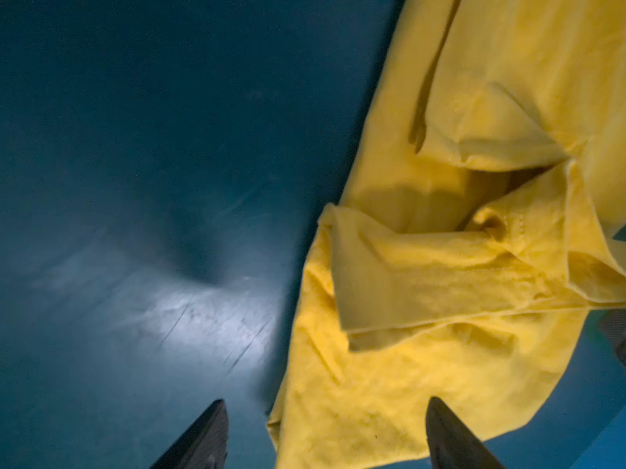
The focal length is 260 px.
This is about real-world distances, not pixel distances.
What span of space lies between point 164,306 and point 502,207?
0.168 meters

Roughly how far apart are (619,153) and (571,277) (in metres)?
0.079

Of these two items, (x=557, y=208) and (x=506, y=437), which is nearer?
(x=557, y=208)

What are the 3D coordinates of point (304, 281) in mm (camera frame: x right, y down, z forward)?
(-4, 22, 129)

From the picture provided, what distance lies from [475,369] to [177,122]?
0.212 meters

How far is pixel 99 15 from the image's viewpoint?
0.085 m

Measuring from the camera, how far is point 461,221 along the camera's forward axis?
0.472 ft

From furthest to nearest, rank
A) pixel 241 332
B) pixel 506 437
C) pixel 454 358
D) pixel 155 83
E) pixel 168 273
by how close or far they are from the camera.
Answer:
pixel 506 437
pixel 454 358
pixel 241 332
pixel 168 273
pixel 155 83

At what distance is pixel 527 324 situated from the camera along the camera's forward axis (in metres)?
0.163

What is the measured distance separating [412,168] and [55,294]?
0.520 feet

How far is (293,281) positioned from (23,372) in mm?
115

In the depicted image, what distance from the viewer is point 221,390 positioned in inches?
5.86

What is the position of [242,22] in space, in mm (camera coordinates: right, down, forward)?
(-24, -69, 96)

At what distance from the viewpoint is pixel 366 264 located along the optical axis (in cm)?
11.2

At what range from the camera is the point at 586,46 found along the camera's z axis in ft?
0.413

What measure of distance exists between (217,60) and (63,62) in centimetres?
4.4

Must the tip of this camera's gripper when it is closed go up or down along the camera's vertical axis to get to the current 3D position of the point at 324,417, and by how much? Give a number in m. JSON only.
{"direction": "down", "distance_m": 0.042}

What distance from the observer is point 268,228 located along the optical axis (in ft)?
0.408

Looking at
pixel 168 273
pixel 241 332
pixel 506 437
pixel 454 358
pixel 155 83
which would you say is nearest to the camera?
pixel 155 83

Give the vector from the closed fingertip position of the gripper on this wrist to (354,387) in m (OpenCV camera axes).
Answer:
(0.019, 0.029, 0.054)

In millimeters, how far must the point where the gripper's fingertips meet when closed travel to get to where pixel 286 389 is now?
52

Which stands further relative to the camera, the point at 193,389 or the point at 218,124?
the point at 193,389

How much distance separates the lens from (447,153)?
119mm

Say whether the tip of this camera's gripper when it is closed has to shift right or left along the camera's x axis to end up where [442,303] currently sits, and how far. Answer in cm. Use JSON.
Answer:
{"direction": "right", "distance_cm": 5.6}

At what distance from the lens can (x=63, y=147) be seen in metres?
0.093

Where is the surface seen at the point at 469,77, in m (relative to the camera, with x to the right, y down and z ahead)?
(0.069, -0.064, 0.113)

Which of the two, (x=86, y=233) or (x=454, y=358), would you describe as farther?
(x=454, y=358)
